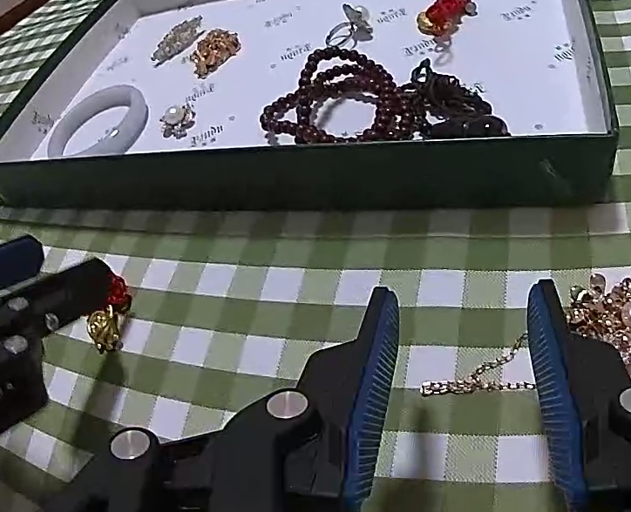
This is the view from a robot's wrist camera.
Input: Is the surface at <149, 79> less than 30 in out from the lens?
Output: Yes.
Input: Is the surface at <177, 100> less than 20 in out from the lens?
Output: Yes.
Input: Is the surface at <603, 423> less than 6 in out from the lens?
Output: Yes.
